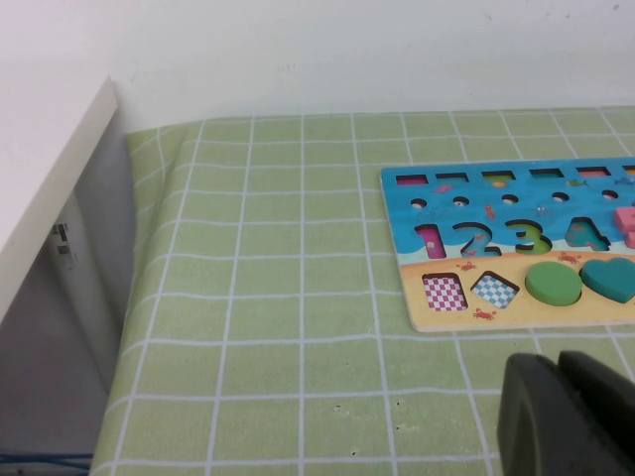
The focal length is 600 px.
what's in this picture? a colorful puzzle board with number and shape pieces sits on a green surface with a white grid, with part of a dark gripper in the bottom right corner.
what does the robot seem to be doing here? probably working on a shape puzzle
From the camera, how far is the green grid cloth @ [279, 298]? (Unit: cm) 42.7 cm.
How far is the spot at [268, 198] from me, looking through this camera? (Unit: cm) 52.3 cm.
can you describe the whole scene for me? a green surface marked with pale grid lines fills most of the view, with a blue and tan puzzle board on the right side. the board has numbers and shapes like a green circle and a heart. a dark gripper pokes in at the lower right, and there are pale surfaces along the back and left.
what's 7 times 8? it's 56
